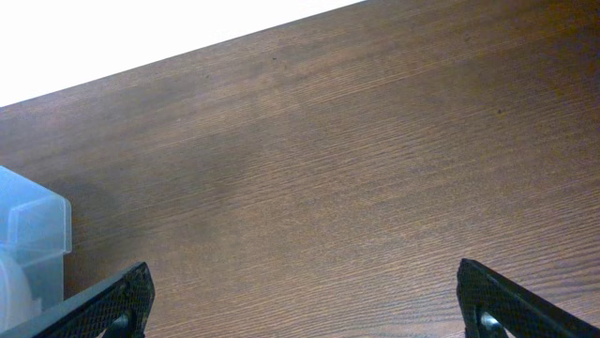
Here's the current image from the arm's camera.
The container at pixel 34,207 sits 41.3 cm from the gripper's fingertips.
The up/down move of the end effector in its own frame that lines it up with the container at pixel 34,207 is 12.3 cm down.
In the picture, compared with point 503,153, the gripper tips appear lower.
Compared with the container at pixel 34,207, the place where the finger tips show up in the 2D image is lower.
